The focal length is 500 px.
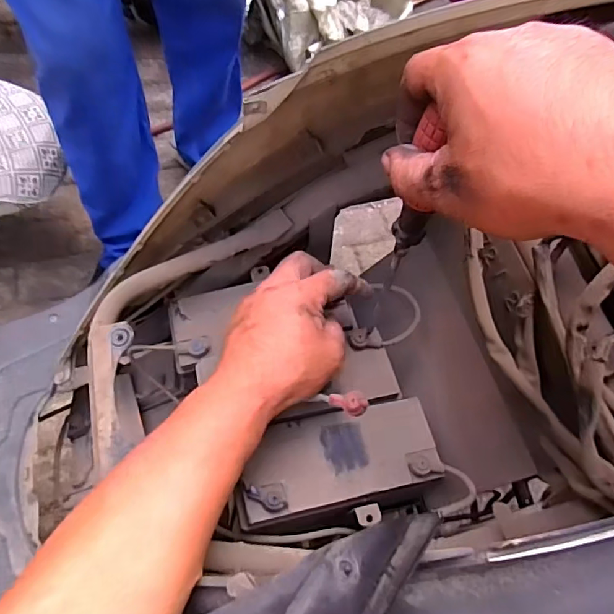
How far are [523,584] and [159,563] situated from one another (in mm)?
188

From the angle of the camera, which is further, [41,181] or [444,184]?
[41,181]

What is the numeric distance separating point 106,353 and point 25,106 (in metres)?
0.692

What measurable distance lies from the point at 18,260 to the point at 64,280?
0.130 meters

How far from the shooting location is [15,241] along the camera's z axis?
107.8cm

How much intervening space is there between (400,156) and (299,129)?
0.243 m

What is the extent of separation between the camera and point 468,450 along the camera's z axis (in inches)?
17.82

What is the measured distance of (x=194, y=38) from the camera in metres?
0.870

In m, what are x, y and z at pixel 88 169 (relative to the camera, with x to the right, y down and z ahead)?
(-0.344, -0.216, 0.782)

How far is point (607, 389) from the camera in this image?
0.317 m

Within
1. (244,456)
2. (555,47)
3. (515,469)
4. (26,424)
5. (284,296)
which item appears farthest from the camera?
(26,424)

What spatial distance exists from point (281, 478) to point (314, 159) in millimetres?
297

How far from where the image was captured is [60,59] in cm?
61.8

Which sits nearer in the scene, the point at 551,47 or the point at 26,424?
the point at 551,47

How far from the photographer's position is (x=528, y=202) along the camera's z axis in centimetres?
19.3

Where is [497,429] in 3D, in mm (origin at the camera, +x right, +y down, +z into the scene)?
(171, 110, 442)

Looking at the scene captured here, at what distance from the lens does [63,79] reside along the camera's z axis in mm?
633

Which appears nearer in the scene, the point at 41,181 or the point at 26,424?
the point at 26,424

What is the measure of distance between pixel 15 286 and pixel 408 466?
0.932 m

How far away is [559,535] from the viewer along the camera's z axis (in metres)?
0.192

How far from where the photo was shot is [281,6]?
4.211ft

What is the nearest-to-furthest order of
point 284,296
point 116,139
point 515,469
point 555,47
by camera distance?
point 555,47
point 284,296
point 515,469
point 116,139

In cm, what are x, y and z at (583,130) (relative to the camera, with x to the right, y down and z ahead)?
(9.8, -6.2, 17.7)
